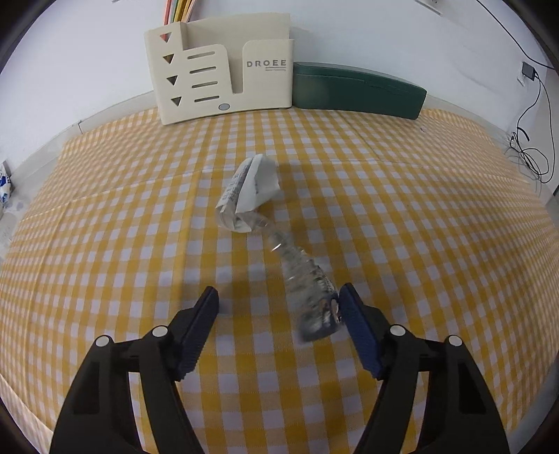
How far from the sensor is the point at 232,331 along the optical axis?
11.2 centimetres

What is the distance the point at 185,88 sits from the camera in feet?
0.776

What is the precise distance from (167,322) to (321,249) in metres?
0.113

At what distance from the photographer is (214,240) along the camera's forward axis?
0.492 ft

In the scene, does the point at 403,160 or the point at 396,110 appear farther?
the point at 396,110

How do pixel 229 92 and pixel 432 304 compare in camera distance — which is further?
pixel 229 92

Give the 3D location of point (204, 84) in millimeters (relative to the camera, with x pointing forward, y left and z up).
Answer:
(240, 107, 210)

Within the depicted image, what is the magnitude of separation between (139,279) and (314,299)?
0.120m

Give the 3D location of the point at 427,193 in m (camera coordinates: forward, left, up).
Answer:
(0.188, -0.157, 0.041)

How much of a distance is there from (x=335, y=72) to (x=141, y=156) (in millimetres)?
306

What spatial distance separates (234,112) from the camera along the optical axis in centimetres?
29.1

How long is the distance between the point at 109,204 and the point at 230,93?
0.727ft

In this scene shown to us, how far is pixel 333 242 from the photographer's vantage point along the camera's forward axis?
5.90 inches

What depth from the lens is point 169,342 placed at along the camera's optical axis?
0.069 metres

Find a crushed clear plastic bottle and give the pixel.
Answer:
(307, 286)

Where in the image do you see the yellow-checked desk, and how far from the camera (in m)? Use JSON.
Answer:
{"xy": [104, 244], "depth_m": 0.145}

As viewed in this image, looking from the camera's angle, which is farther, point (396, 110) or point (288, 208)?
point (396, 110)

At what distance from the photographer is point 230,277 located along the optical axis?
133 millimetres

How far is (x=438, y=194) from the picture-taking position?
7.46 inches
